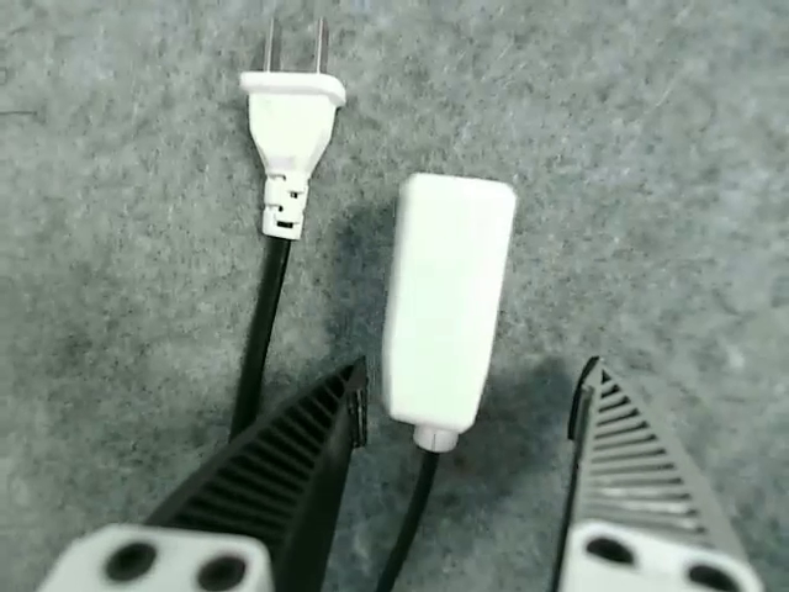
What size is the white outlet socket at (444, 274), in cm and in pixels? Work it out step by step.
Physical span ≈ 5.0 cm
Edge pixels: (420, 425), (461, 178)
Apparent span = sqrt((461 - 420)^2 + (425 - 178)^2) = 250 px
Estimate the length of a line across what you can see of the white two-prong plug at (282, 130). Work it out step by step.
Physical span ≈ 2.0 cm
Edge pixels: (251, 135), (334, 122)
Apparent span = sqrt((334 - 251)^2 + (135 - 122)^2) = 84 px
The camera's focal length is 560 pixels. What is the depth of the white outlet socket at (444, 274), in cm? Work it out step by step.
Depth = focal length * physical span / apparent span = 560 * 5.0 / 250 = 11.2 cm
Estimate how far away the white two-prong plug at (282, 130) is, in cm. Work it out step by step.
Depth = focal length * physical span / apparent span = 560 * 2.0 / 84 = 13.3 cm
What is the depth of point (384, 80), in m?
0.14
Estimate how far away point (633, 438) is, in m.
0.10
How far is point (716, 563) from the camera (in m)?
0.07
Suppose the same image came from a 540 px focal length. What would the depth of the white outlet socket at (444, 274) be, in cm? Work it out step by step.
Depth = focal length * physical span / apparent span = 540 * 5.0 / 250 = 10.8 cm
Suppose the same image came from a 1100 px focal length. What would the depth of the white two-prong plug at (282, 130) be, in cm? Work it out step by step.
Depth = focal length * physical span / apparent span = 1100 * 2.0 / 84 = 26.2 cm
